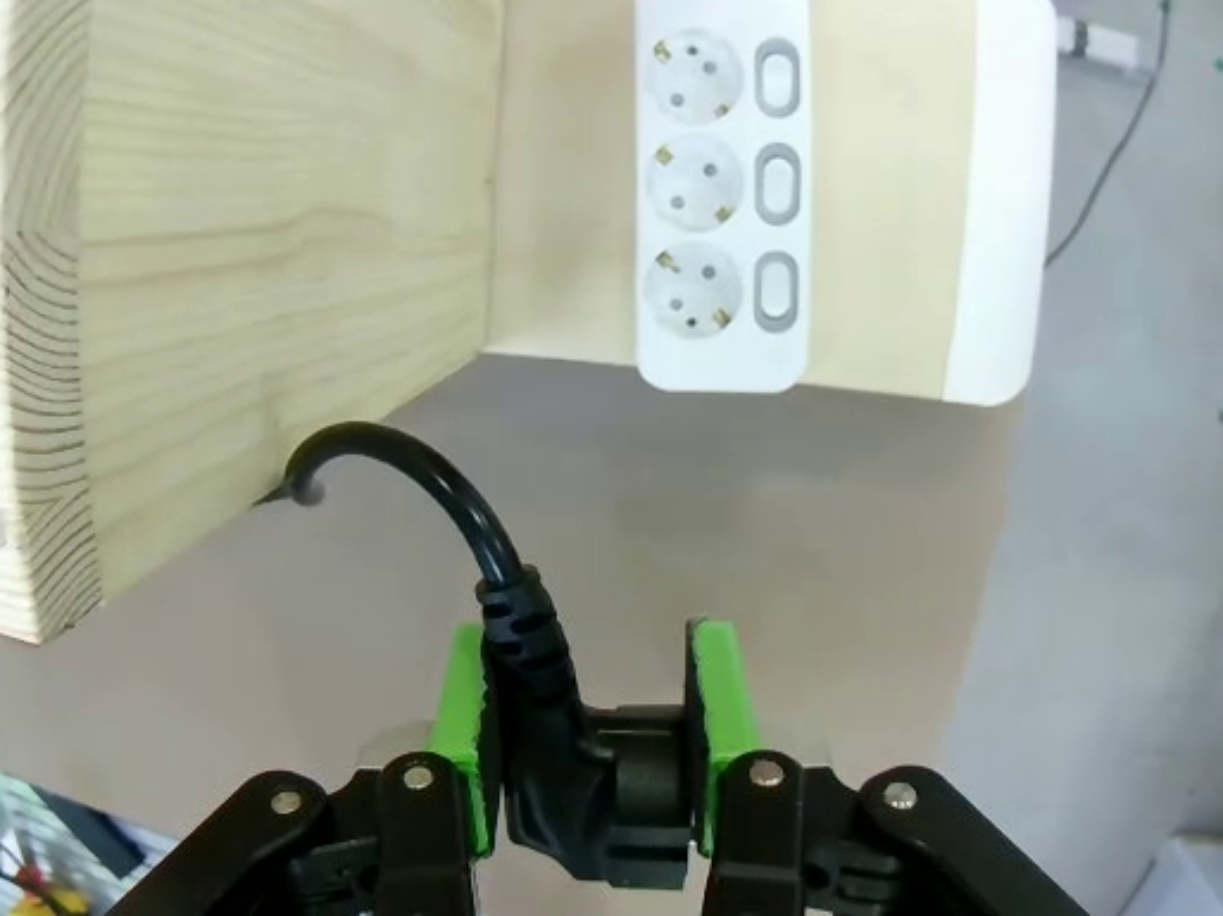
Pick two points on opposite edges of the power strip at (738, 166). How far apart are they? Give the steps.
Real size ≈ 6.7 cm
Opposite edges: (638, 166), (810, 166)
Size in pixels = 810 − 638 = 172 px
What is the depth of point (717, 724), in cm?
11.8
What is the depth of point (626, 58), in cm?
34.9
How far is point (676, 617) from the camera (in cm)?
46.7
